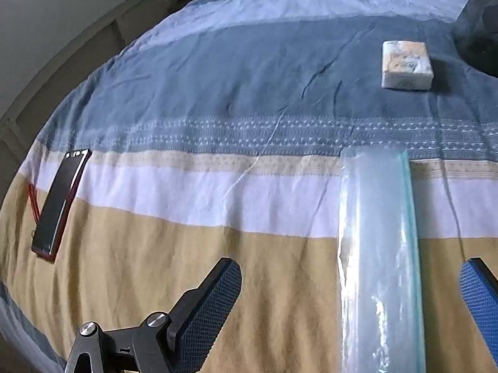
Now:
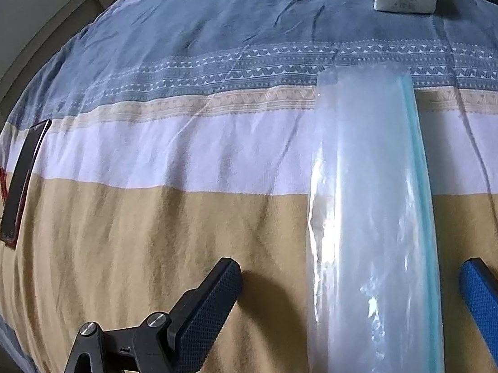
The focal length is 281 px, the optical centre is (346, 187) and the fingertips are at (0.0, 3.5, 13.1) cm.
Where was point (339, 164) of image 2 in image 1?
[358, 218]
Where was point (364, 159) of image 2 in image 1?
[374, 214]
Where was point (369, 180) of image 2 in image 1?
[377, 228]
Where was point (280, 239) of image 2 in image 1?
[317, 268]
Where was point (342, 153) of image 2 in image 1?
[359, 209]
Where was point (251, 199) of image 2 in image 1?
[295, 239]
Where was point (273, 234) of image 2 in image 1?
[312, 264]
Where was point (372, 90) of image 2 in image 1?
[380, 164]
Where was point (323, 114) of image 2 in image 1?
[346, 182]
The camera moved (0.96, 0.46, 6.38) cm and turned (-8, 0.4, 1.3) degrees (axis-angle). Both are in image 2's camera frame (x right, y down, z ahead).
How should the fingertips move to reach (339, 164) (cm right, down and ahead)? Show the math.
Same point in image 1: (358, 218)
Lens distortion: small
Corrected for the turn = (358, 218) rotated by (8, -0.4, -1.3) degrees = (356, 178)
Disparity in x = 356 - 339 = 17 px
Pixels from centre = 356 - 346 = 10 px
Depth = (focal length · move right - pixels from centre · move ahead) / disparity = (281 · 0.96 - 10 · 6.38) / 17 = (269.76 - 63.8) / 17 = 205.96 / 17 = 12.1 cm
Right of the camera = (x - centre x) · depth / focal length = (339 - 346) · 12.1 / 281 = -0.3 cm
Down from the camera = (y - centre y) · depth / focal length = (164 - 187) · 12.1 / 281 = -1.0 cm
Offset = (right, down, depth) - fingertips = (-0.3, -1.0, 12.1) - (0.0, 3.5, 13.1) = (-0.3, -4.5, -1.0) cm
Between the fingers? no
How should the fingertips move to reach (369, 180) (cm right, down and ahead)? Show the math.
Same point in image 1: (377, 228)
Lens distortion: small
Corrected for the turn = (377, 228) rotated by (8, -0.4, -1.3) degrees = (375, 188)
Disparity in y = 188 - 180 = 8 px, too small to triangulate
Depth ≈ 11.7 cm
Right of the camera = (x - centre x) · depth / focal length = (369 - 346) · 11.7 / 281 = 1.0 cm
Down from the camera = (y - centre y) · depth / focal length = (180 - 187) · 11.7 / 281 = -0.3 cm
Offset = (right, down, depth) - fingertips = (1.0, -0.3, 11.7) - (0.0, 3.5, 13.1) = (1.0, -3.8, -1.4) cm
Between the fingers? no
